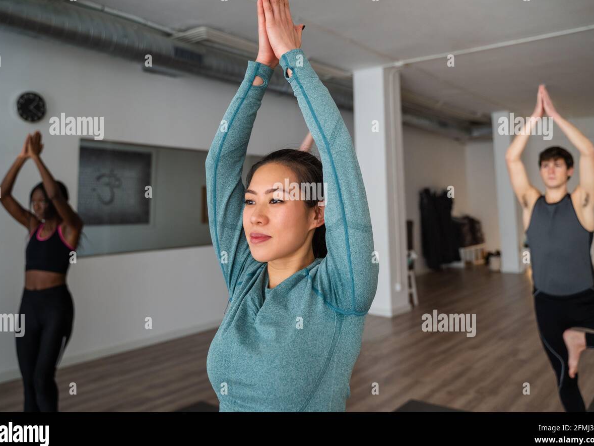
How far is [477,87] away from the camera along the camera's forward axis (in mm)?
5570

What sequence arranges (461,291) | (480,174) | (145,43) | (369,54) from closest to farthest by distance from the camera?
(145,43)
(369,54)
(461,291)
(480,174)

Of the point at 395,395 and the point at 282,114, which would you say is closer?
the point at 395,395

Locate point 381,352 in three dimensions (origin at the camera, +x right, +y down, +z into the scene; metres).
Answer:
(0.72, 1.11, 3.99)

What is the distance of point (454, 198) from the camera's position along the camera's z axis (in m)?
9.14

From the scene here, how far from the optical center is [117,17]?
11.7 ft

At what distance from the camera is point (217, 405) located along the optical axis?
297cm

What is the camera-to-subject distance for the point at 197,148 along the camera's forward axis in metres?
4.74

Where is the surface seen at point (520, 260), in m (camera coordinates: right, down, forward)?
(2.13, 0.36, 4.43)

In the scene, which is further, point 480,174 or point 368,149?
point 480,174

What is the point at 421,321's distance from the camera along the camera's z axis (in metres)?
4.98

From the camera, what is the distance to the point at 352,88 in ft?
18.3

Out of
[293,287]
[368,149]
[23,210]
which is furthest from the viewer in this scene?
[368,149]

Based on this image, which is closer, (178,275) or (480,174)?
(178,275)

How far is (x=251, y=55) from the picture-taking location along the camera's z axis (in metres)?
4.45

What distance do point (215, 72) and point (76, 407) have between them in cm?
280

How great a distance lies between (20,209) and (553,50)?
14.3 feet

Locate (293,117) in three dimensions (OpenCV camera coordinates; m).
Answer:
(-0.04, -1.17, 5.13)

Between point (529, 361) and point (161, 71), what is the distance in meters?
3.88

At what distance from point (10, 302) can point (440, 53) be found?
433cm

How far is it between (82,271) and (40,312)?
4.80 ft

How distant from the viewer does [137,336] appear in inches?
169

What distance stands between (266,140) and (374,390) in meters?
3.03
